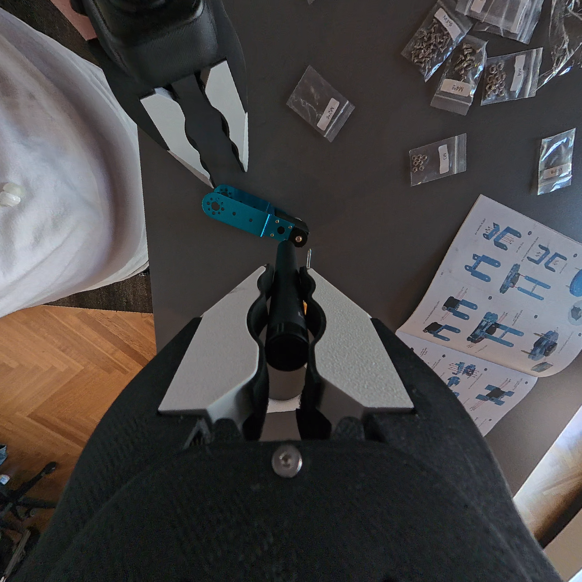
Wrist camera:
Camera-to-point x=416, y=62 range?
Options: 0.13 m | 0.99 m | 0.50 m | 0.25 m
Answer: 0.25 m
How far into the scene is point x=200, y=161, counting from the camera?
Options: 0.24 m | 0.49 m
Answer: 0.24 m
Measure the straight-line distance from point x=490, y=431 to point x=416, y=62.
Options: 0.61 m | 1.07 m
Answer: 0.61 m
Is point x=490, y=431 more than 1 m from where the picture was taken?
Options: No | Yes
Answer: No
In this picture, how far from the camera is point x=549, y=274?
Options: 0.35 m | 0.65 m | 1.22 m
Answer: 0.35 m
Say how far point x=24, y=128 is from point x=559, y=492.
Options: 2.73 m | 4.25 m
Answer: 4.25 m
